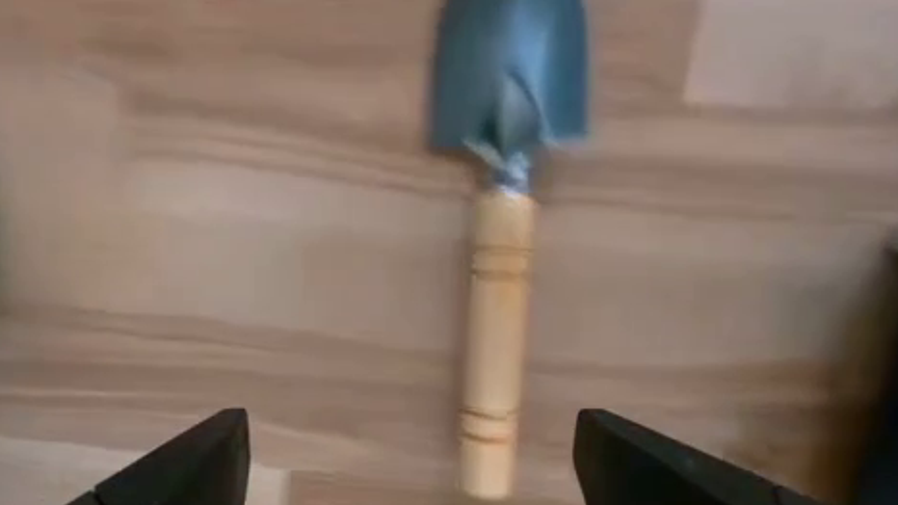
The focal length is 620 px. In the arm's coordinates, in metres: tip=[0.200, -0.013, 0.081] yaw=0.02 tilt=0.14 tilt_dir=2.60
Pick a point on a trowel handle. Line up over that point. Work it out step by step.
Trowel handle: at (500, 274)
Where the gripper would land: (431, 299)
Error right in the image: about 0.020 m
Error up in the image: about 0.009 m
Image right, in the arm's axes = (cos(yaw), sin(yaw)) = (cos(0.02), sin(0.02)) = (1.000, 0.020)
Image up, in the arm's axes = (-sin(yaw), cos(yaw)) = (-0.020, 1.000)
Move = error right * image right + error up * image up = 0.020 * (1.000, 0.020) + 0.009 * (-0.020, 1.000) = (0.020, 0.009) m
Target = tip + move = (0.200, -0.013) + (0.020, 0.009) = (0.220, -0.004) m
Distance to move = sqrt(0.020^2 + 0.009^2) = 0.022 m
Lined up before moving (within 0.02 m)? 0.022 >= 0.02, so no
